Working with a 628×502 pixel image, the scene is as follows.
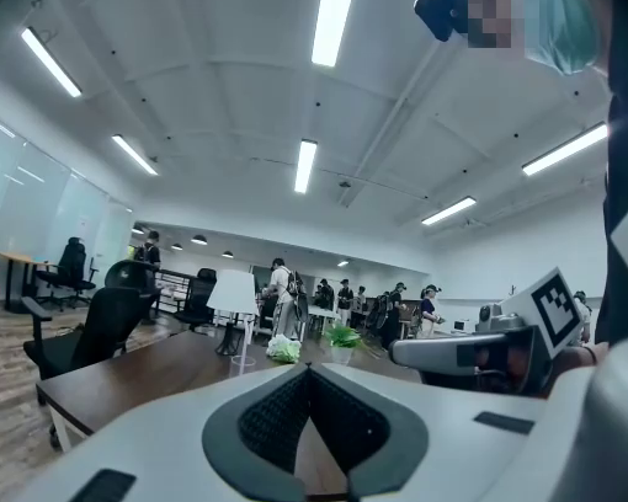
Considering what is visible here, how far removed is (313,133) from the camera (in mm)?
2977

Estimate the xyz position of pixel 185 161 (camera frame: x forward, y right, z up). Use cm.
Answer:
(389.9, -314.1, 230.8)

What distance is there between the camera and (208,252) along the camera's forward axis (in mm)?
5164

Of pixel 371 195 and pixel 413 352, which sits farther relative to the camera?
pixel 371 195

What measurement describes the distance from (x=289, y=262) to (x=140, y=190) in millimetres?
4560

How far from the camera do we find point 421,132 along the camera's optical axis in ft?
7.723

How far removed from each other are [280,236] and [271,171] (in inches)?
58.97

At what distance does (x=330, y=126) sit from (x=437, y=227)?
11.711 feet

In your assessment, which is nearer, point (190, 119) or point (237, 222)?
point (190, 119)

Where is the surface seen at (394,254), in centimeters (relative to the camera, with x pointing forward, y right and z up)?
(458.9, 206.0, -5.2)

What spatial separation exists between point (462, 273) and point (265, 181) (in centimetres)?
522.9

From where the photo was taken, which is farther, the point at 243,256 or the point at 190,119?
the point at 243,256

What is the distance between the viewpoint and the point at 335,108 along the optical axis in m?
2.453

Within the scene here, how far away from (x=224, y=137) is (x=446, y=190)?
176.55 inches

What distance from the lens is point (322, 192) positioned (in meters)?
4.505

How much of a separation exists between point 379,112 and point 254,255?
15.112 feet

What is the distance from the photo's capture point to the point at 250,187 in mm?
4325

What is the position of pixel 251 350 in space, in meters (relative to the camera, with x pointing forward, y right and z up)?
(0.803, -0.304, -0.483)

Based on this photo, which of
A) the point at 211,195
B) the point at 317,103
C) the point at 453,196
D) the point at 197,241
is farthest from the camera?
the point at 197,241

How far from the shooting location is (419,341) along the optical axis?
0.144m

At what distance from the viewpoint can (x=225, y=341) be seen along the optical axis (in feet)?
2.304

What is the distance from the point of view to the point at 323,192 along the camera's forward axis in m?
4.496

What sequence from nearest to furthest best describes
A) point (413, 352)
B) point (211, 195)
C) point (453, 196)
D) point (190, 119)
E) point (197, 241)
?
point (413, 352)
point (190, 119)
point (453, 196)
point (211, 195)
point (197, 241)
